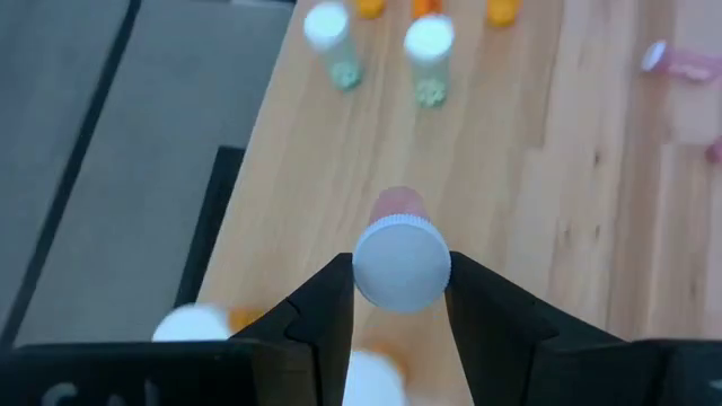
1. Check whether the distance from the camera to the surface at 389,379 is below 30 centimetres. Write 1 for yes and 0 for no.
1
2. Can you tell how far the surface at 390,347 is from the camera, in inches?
9.0 inches from the camera.
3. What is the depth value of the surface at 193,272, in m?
Roughly 0.716 metres.
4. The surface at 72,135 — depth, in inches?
Somewhere near 61.8 inches.
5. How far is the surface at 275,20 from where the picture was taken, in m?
1.503 metres, roughly.
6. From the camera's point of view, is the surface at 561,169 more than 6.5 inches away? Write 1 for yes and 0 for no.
1
